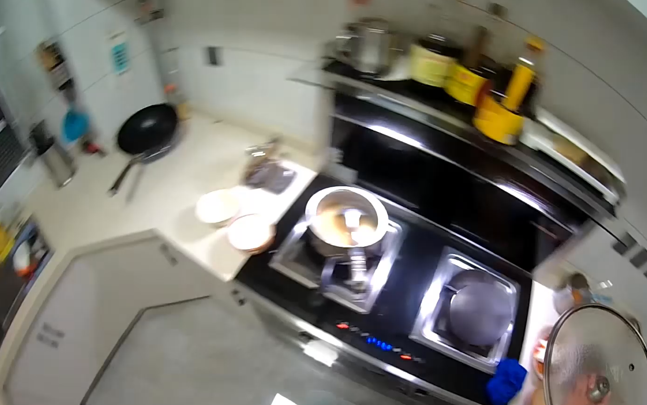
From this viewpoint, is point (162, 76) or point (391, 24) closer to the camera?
point (391, 24)

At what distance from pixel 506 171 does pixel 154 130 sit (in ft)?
4.44

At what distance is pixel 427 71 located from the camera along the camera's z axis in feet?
1.92

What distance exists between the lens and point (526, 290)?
76.5 cm

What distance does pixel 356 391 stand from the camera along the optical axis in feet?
3.85

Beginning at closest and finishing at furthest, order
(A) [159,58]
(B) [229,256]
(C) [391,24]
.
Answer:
1. (C) [391,24]
2. (B) [229,256]
3. (A) [159,58]

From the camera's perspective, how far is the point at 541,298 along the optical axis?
741 millimetres

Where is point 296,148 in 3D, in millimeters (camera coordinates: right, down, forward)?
(-93, -188, 986)

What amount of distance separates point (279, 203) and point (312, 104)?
32.6cm

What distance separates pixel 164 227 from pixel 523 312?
3.995ft

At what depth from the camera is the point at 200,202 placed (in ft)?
2.82

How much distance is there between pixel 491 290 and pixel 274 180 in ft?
2.64

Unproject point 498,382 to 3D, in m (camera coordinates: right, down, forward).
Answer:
(0.503, 0.498, 0.589)

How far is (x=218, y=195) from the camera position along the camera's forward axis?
91.2cm

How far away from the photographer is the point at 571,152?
1.585ft

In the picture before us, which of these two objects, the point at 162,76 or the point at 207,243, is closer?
the point at 207,243

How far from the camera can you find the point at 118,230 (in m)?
0.84

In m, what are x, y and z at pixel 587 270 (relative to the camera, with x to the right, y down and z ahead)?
(1.109, 0.242, 0.802)

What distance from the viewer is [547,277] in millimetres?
782

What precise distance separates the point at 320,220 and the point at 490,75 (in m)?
0.56

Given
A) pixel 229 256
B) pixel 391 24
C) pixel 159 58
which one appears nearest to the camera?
pixel 391 24

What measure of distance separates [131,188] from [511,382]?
148.6 centimetres
